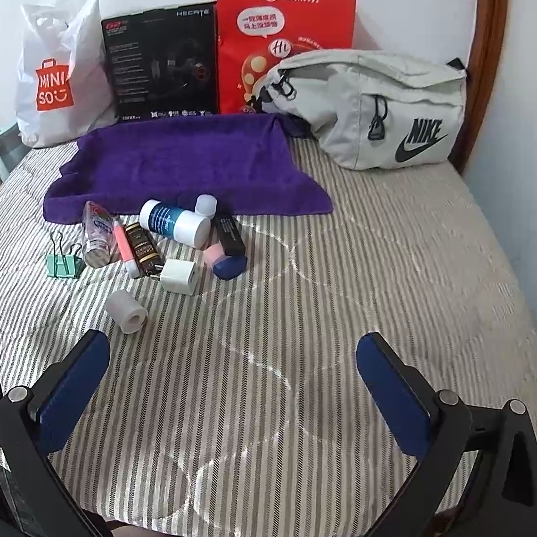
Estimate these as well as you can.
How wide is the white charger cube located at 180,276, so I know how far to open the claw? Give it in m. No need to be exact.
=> 0.04 m.
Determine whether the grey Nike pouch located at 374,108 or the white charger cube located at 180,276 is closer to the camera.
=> The white charger cube.
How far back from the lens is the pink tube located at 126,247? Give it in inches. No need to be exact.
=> 12 in.
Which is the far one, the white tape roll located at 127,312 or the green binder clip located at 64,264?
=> The green binder clip.
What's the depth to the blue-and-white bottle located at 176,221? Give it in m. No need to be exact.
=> 0.30 m.
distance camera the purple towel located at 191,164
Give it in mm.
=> 413 mm.
